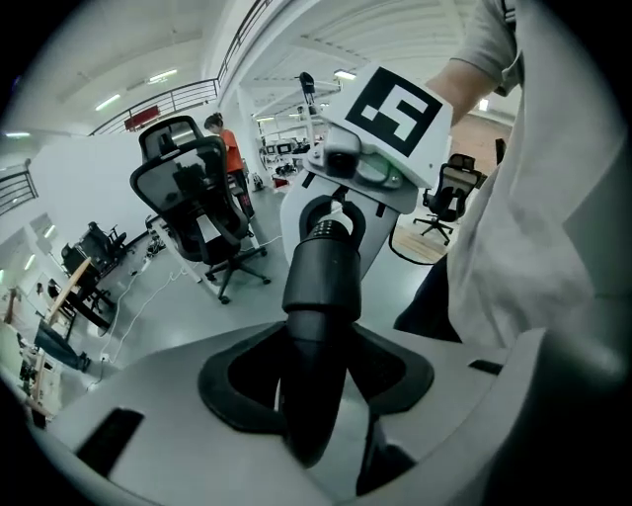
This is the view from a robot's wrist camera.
(1) Please estimate how far the point at column 407, row 289 lies from the point at column 203, row 183. (in inches)
Solution: 60.5
(2) Please estimate how far the point at column 189, row 314 lies from the point at column 204, row 261. (in inches)
Solution: 27.6
(3) Please estimate how far the point at column 186, row 282 lies from the point at column 389, row 287. (in inches)
Solution: 79.9
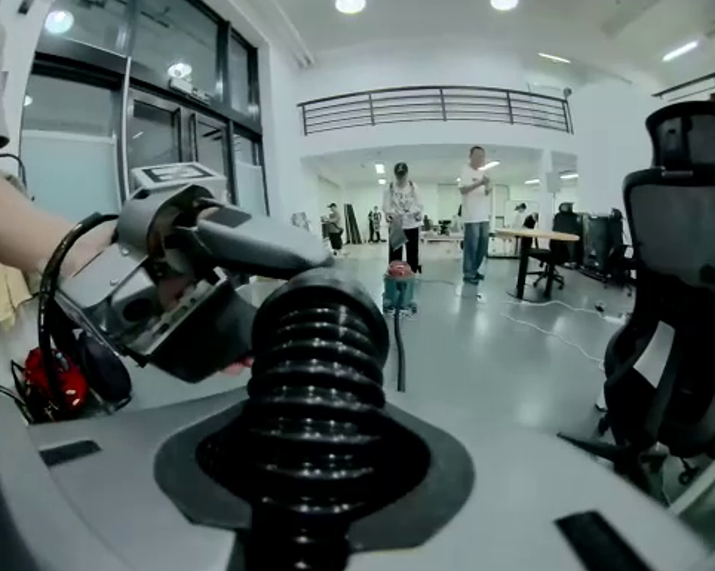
(4) Please estimate how far the point at column 264, row 165 lies from the point at column 258, row 193. (in inches)
Solution: 22.2
(5) Please estimate how far the point at column 186, row 97 lies from the point at column 235, row 180. (in inches)
Solution: 53.1
(6) Please estimate how far the point at column 128, row 143 lies from the point at column 266, row 113. (in inches)
Solution: 112.0
